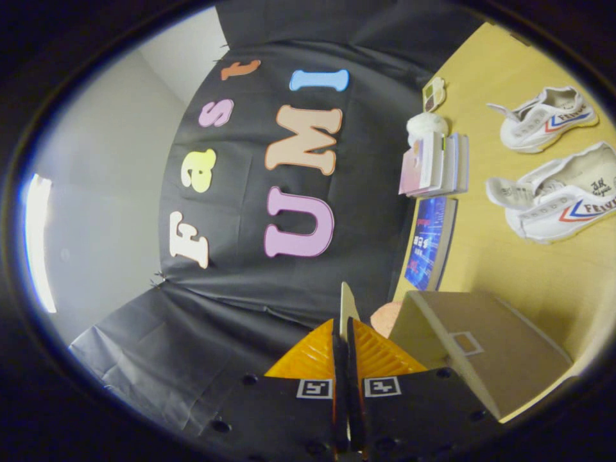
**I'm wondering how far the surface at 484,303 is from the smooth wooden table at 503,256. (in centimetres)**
11 centimeters.

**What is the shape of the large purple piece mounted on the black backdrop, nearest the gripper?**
The letter U

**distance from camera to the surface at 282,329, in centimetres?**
85 centimeters.

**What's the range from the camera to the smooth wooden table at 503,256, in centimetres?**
23 centimeters.

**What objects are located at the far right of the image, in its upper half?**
They are a pair of white sneakers with red and blue markings.

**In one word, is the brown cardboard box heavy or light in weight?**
Indeterminable

